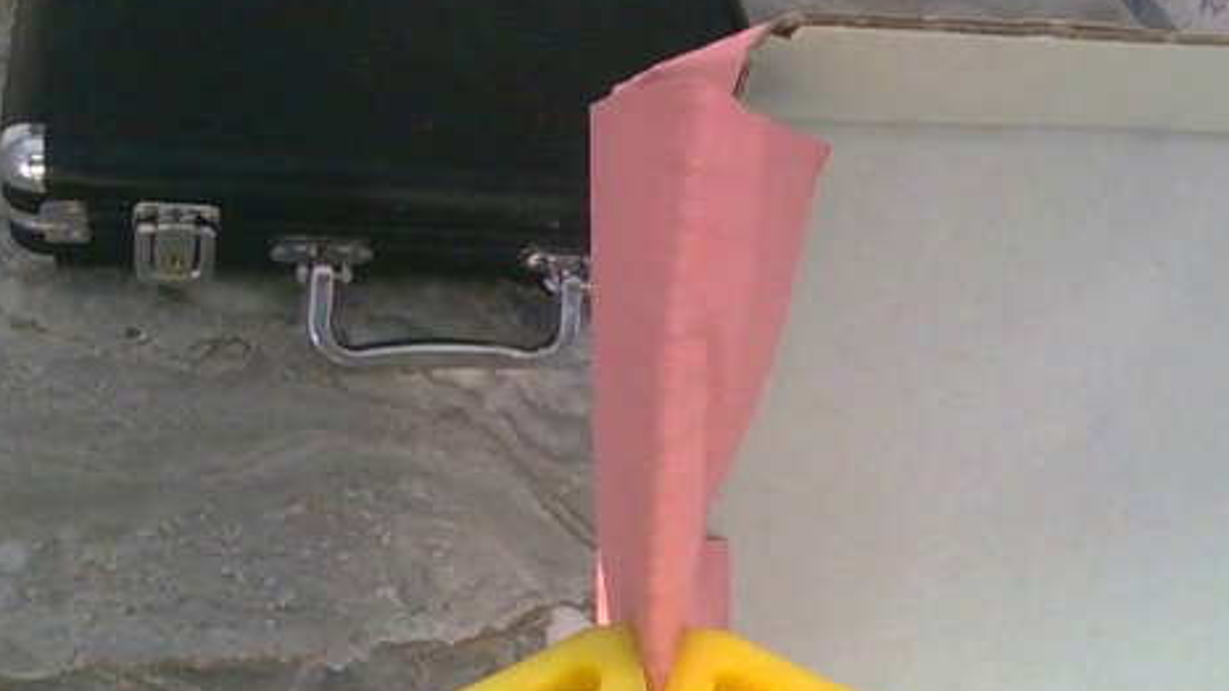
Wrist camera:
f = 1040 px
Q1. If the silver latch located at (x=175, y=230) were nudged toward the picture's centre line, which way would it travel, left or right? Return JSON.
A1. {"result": "right"}

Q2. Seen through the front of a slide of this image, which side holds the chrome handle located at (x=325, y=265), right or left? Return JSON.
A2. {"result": "left"}

